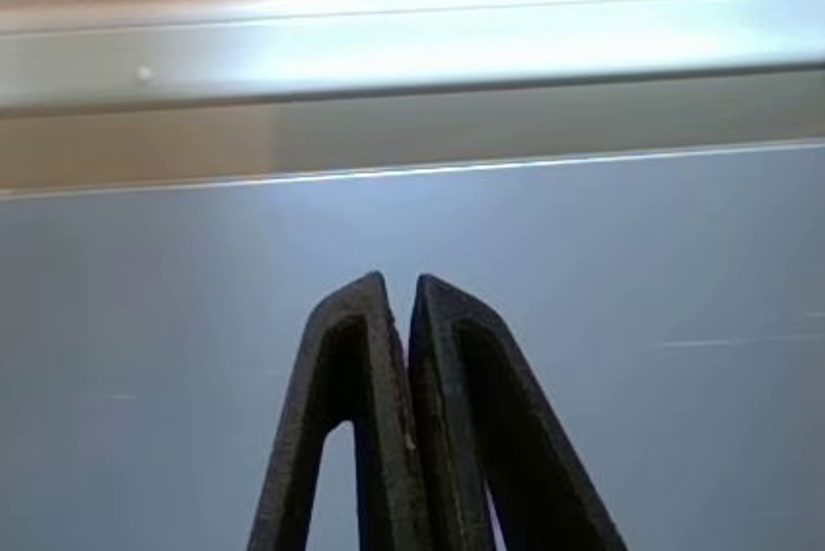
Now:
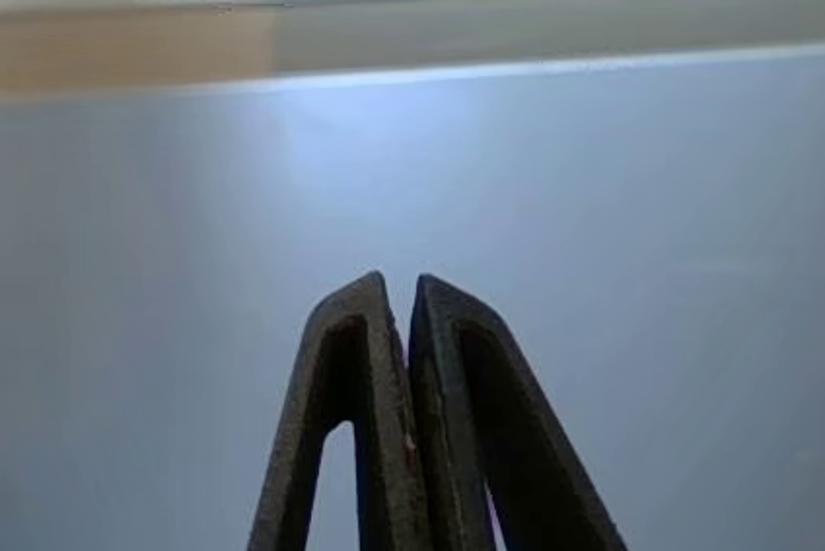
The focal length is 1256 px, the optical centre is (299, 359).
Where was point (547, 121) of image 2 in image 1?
[532, 211]
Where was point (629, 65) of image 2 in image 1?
[609, 161]
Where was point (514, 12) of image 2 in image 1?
[502, 108]
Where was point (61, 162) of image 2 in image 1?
[77, 249]
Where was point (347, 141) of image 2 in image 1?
[345, 229]
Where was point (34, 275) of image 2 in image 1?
[50, 350]
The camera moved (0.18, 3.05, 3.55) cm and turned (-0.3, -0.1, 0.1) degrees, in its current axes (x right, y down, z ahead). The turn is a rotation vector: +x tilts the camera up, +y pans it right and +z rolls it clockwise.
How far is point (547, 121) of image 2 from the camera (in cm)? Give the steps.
Same point in image 1: (532, 211)
Lens distortion: small
With the camera's turn undone = (532, 211) rotated by (0.3, 0.1, -0.1) degrees = (534, 204)
Disparity in y = 204 - 121 = 83 px
Pixels from centre = 204 - 359 = -155 px
Depth = (focal length * move down - pixels from centre * move ahead) / disparity = (1256 * 3.05 - (-155) * 3.55) / 83 = (3830.8 - (-550.25)) / 83 = 4381.05 / 83 = 52.8 cm
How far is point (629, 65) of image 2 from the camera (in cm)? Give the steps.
Same point in image 1: (609, 161)
Lens distortion: small
With the camera's turn undone = (609, 161) rotated by (0.3, 0.1, -0.1) degrees = (611, 154)
Disparity in y = 154 - 65 = 89 px
Pixels from centre = 154 - 359 = -205 px
Depth = (focal length * move down - pixels from centre * move ahead) / disparity = (1256 * 3.05 - (-205) * 3.55) / 89 = (3830.8 - (-727.75)) / 89 = 4558.55 / 89 = 51.2 cm
